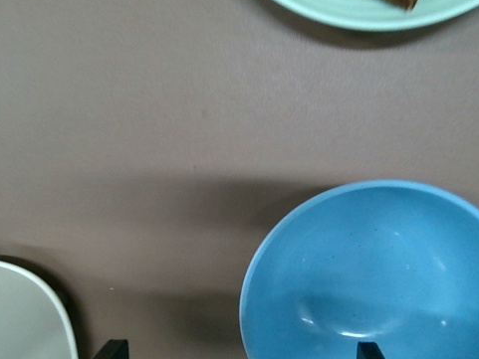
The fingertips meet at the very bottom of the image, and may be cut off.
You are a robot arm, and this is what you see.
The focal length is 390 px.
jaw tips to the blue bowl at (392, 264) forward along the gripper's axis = 6.2 cm
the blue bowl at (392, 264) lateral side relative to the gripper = Right
